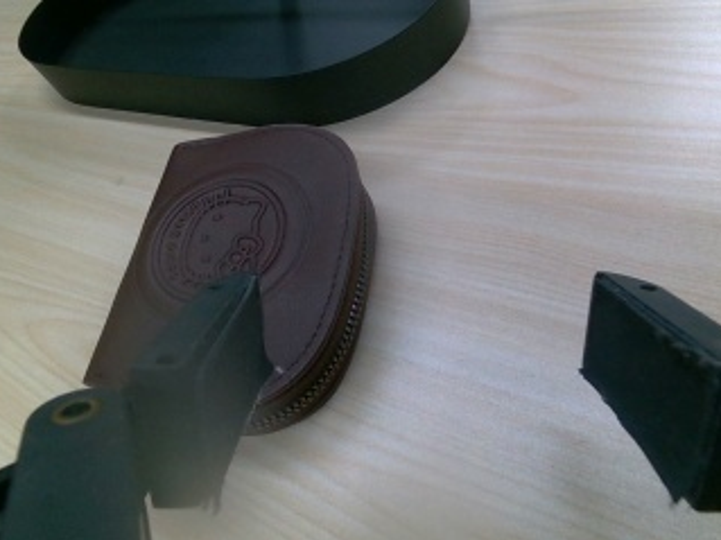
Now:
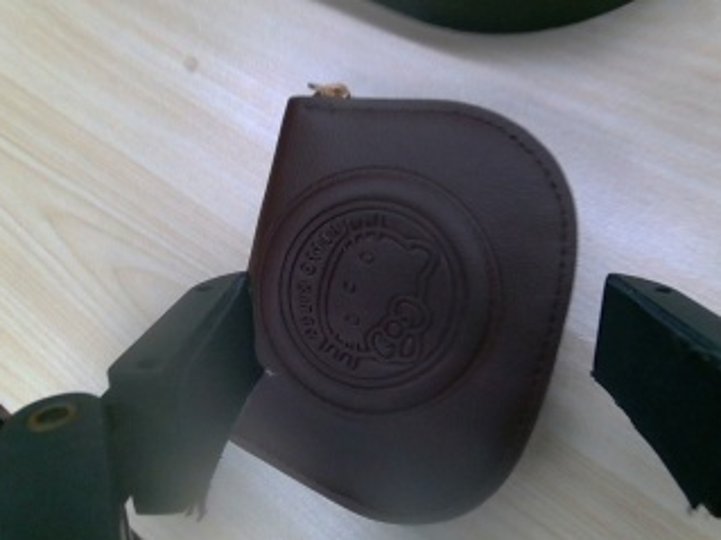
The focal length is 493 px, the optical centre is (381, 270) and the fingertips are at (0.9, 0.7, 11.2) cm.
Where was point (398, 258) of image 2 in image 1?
[240, 212]
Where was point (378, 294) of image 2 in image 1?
[225, 238]
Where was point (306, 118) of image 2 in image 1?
[182, 153]
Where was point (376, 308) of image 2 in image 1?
[223, 247]
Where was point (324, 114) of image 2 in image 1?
[194, 148]
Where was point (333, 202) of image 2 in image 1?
[194, 191]
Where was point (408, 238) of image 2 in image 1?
[246, 199]
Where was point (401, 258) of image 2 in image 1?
[241, 212]
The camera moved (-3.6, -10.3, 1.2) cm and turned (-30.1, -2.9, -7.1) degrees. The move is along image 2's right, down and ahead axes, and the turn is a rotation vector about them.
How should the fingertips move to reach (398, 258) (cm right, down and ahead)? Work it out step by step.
Same point in image 1: (240, 212)
Lens distortion: small
With the camera's turn undone = (240, 212) rotated by (30.1, 2.9, 7.1) degrees = (265, -117)
Parallax in y = -117 - 258 = -375 px
Pixels from centre = -117 - 270 = -387 px
Depth = (focal length · move down - pixels from centre · move ahead) / parallax = (493 · (-10.3) - (-387) · 1.2) / (-375) = (-5077.9 - (-464.4)) / (-375) = -4613.5 / (-375) = 12.3 cm
Right of the camera = (x - centre x) · depth / focal length = (398 - 381) · 12.3 / 493 = 0.4 cm
Down from the camera = (y - centre y) · depth / focal length = (258 - 270) · 12.3 / 493 = -0.3 cm
Offset = (right, down, depth) - fingertips = (0.4, -0.3, 12.3) - (0.9, 0.7, 11.2) = (-0.5, -1.0, 1.1) cm
Would closing now pinch that exact spot? maybe
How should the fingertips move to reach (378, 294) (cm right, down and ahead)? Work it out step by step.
Same point in image 1: (225, 238)
Lens distortion: small
With the camera's turn undone = (225, 238) rotated by (30.1, 2.9, 7.1) degrees = (247, -80)
Parallax in y = -80 - 294 = -374 px
Pixels from centre = -80 - 270 = -350 px
Depth = (focal length · move down - pixels from centre · move ahead) / parallax = (493 · (-10.3) - (-350) · 1.2) / (-374) = (-5077.9 - (-420)) / (-374) = -4657.9 / (-374) = 12.5 cm
Right of the camera = (x - centre x) · depth / focal length = (378 - 381) · 12.5 / 493 = -0.1 cm
Down from the camera = (y - centre y) · depth / focal length = (294 - 270) · 12.5 / 493 = 0.6 cm
Offset = (right, down, depth) - fingertips = (-0.1, 0.6, 12.5) - (0.9, 0.7, 11.2) = (-1.0, -0.1, 1.3) cm
Would closing now pinch that exact spot? maybe
